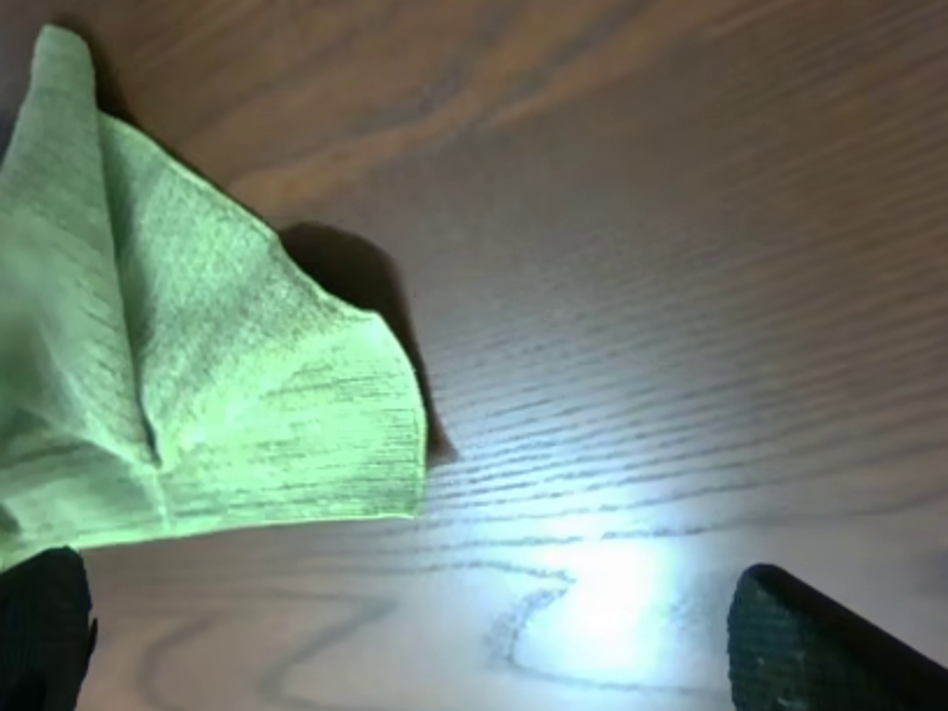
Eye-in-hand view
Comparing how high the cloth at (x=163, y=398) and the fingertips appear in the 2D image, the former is higher.
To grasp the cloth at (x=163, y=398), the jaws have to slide left.
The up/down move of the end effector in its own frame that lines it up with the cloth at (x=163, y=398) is 98 mm down.
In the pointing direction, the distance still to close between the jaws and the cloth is 233 mm.
